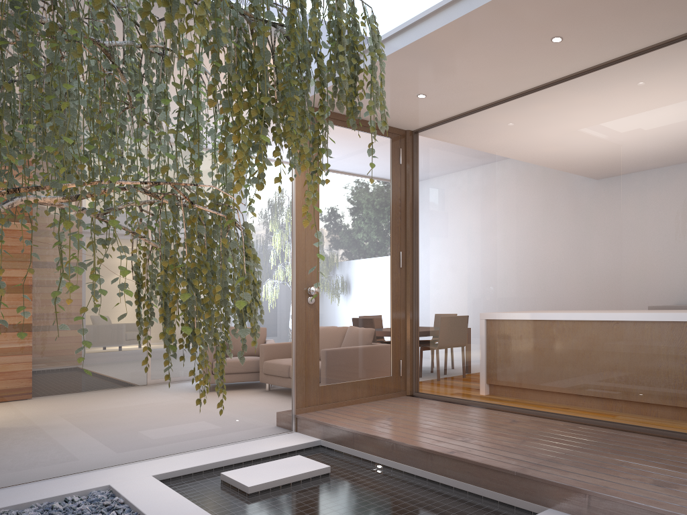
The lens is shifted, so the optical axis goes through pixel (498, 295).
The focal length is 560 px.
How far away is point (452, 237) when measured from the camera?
4.88m

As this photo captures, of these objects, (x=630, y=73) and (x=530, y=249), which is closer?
(x=630, y=73)

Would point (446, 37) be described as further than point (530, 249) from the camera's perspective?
No

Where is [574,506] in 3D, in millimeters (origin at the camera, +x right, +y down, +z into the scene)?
(352, 973, 2601)

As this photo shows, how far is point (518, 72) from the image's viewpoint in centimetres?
397

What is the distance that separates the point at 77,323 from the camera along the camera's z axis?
3.43 metres

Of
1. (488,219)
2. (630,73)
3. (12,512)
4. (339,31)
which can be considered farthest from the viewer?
(488,219)

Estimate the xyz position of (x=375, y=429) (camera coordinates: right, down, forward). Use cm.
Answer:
(-85, 91, 385)

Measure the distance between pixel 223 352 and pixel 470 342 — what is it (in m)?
2.71

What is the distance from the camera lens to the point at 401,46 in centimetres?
354

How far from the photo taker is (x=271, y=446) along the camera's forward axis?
401 cm

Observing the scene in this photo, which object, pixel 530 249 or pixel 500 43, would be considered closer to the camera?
pixel 500 43

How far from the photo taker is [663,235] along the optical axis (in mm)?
3531

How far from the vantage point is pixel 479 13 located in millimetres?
3131

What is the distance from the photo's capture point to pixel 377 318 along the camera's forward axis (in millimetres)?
5009

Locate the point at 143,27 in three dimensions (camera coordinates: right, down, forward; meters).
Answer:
(-0.74, -0.54, 1.15)

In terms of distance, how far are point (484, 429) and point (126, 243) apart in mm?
2629

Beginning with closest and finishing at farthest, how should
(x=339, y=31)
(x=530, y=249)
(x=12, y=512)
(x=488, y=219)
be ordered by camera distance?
(x=339, y=31) < (x=12, y=512) < (x=530, y=249) < (x=488, y=219)

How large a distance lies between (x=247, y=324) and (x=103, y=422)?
3.44 feet

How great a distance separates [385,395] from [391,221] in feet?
5.14

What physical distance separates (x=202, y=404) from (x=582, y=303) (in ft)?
8.97

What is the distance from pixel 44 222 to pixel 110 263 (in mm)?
397

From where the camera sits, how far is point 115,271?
11.7 feet
